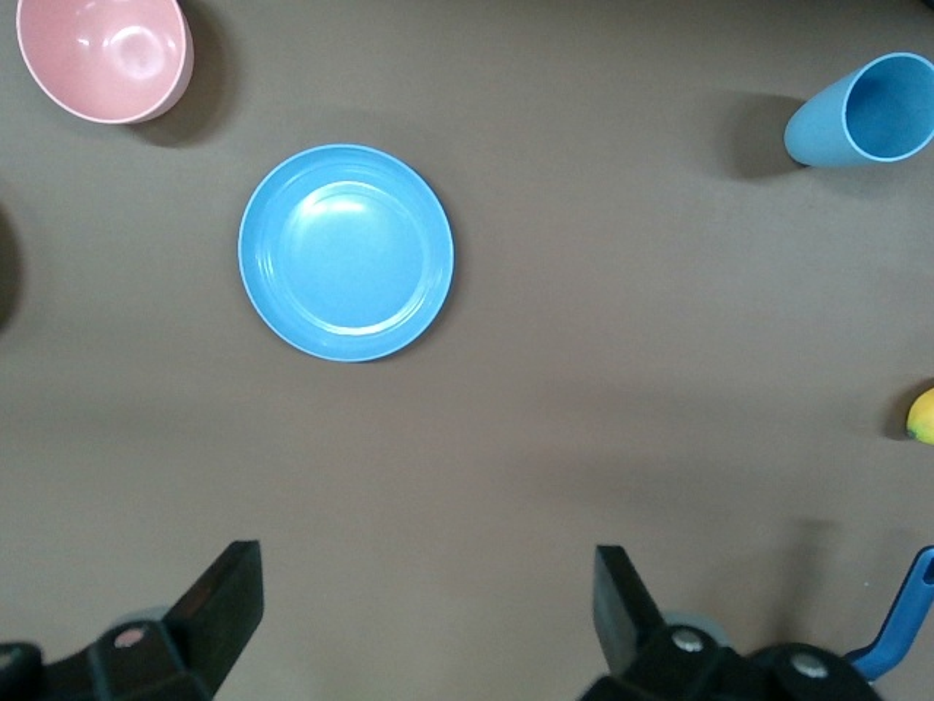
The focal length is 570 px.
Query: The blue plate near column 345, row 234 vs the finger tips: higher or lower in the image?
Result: higher
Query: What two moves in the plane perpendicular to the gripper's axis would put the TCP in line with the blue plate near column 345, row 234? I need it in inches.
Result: 4 in to the left / 5 in up
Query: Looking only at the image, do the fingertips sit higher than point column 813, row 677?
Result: yes
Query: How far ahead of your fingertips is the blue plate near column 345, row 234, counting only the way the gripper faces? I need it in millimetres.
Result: roughly 391 mm
